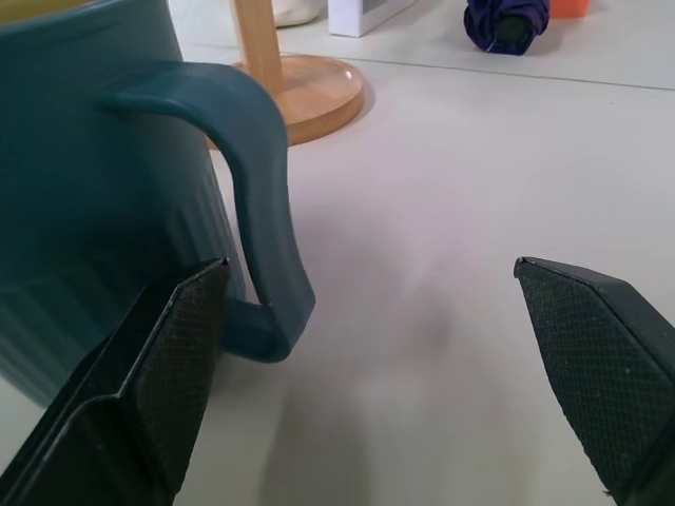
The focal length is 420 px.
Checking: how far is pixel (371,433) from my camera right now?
Around 117 millimetres.
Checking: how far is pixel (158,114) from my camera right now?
Around 73 millimetres.
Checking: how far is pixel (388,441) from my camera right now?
Around 115 millimetres.
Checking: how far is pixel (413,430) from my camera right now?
Around 116 millimetres.
